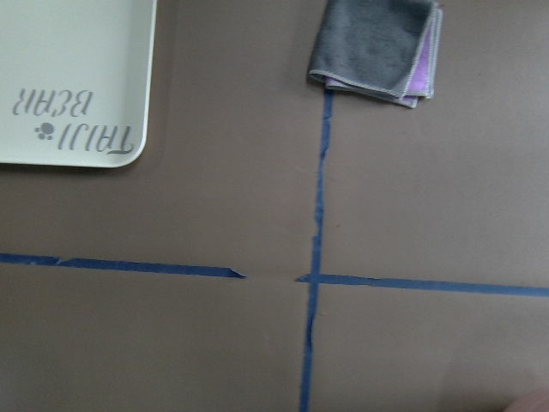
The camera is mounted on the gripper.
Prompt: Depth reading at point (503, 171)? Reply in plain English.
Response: From where the picture was taken, point (503, 171) is about 448 mm away.

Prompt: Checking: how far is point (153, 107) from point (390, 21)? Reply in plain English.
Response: The estimated distance from point (390, 21) to point (153, 107) is 282 mm.

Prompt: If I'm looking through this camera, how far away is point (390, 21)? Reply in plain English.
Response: The camera is separated from point (390, 21) by 446 mm.

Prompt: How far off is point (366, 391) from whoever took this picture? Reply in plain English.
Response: The z-distance from the camera to point (366, 391) is 417 mm.

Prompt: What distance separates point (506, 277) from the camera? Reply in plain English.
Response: From the viewpoint of this photo, point (506, 277) is 436 mm away.

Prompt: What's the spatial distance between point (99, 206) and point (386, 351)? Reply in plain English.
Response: The distance from point (99, 206) to point (386, 351) is 342 mm.

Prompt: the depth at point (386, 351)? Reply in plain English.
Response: The camera sees point (386, 351) at a depth of 422 mm.

